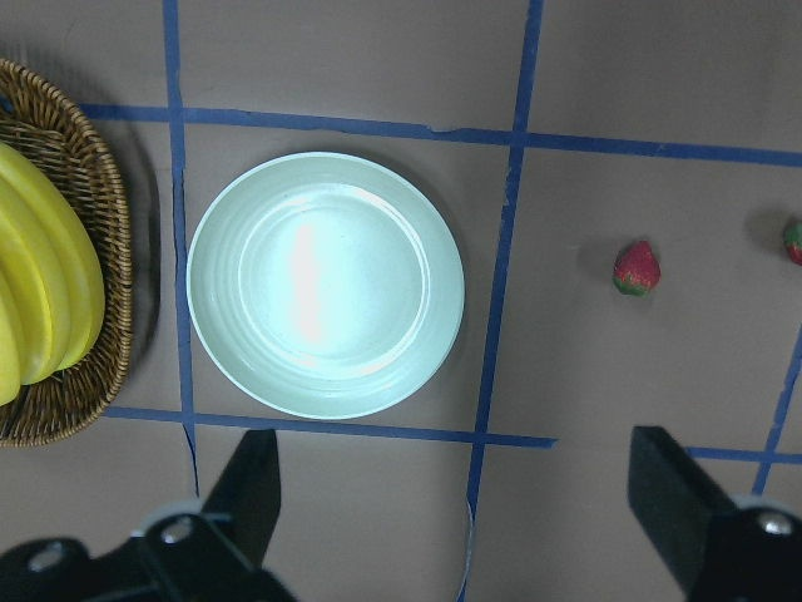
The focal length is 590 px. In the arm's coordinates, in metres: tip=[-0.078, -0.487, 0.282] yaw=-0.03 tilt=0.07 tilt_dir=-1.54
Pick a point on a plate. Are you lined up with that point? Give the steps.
Plate: at (327, 285)
Going straight down, the gripper lands at: (433, 249)
Gap right in the picture ≈ -0.077 m
Gap up in the picture ≈ -0.027 m
Picture right, in the arm's axes = (cos(yaw), sin(yaw)) = (cos(-0.03), sin(-0.03)) = (1.000, -0.030)
Picture up, in the arm's axes = (-sin(yaw), cos(yaw)) = (0.030, 1.000)
Move = gap right × picture right + gap up × picture up = -0.077 × (1.000, -0.030) + (-0.027) × (0.030, 1.000) = (-0.078, -0.025) m
Target = tip + move = (-0.078, -0.487) + (-0.078, -0.025) = (-0.156, -0.512) m
Distance to move = √((-0.078)² + (-0.025)²) = 0.082 m
Lined up (within 0.02 m)? 0.082 ≥ 0.02, so no
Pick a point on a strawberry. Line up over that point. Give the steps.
Strawberry: at (635, 272)
Going straight down, the gripper lands at: (433, 249)
Gap right in the picture ≈ 0.141 m
Gap up in the picture ≈ -0.017 m
Picture right, in the arm's axes = (cos(yaw), sin(yaw)) = (cos(-0.03), sin(-0.03)) = (1.000, -0.030)
Picture up, in the arm's axes = (-sin(yaw), cos(yaw)) = (0.030, 1.000)
Move = gap right × picture right + gap up × picture up = 0.141 × (1.000, -0.030) + (-0.017) × (0.030, 1.000) = (0.140, -0.021) m
Target = tip + move = (-0.078, -0.487) + (0.140, -0.021) = (0.062, -0.508) m
Distance to move = √(0.140² + (-0.021)²) = 0.142 m
Lined up before the move (within 0.02 m)? 0.142 ≥ 0.02, so no
